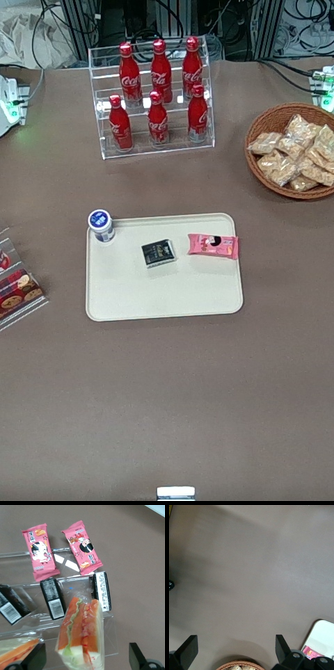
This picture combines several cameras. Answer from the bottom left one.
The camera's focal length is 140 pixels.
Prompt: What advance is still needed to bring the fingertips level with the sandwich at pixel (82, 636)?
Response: 0.010 m

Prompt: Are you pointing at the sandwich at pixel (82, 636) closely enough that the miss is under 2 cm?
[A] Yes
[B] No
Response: A

